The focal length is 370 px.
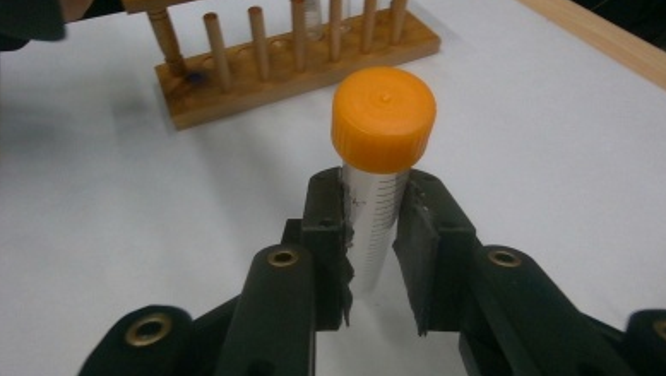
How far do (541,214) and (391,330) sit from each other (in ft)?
0.412

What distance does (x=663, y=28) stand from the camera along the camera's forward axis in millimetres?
1243

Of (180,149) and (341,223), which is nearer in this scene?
(341,223)

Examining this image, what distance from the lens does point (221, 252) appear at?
0.717ft

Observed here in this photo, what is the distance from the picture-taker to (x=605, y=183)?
252 millimetres

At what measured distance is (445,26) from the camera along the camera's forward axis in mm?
371

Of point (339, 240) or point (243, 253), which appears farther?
point (243, 253)

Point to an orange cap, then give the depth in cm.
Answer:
(382, 122), 5.6 cm

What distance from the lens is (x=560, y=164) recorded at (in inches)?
10.31

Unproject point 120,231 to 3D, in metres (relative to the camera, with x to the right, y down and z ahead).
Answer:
(-0.129, 0.027, 0.227)

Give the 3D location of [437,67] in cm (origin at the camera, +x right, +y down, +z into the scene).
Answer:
(9.3, -10.8, 32.9)

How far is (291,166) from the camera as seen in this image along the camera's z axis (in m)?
0.258

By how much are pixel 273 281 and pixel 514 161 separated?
0.246 meters

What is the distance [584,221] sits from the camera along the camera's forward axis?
0.233 m

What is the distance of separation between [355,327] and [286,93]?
187mm

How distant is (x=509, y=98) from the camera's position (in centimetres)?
30.5

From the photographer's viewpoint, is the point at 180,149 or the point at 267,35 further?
the point at 267,35

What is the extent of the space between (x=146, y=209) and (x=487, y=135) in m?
0.244
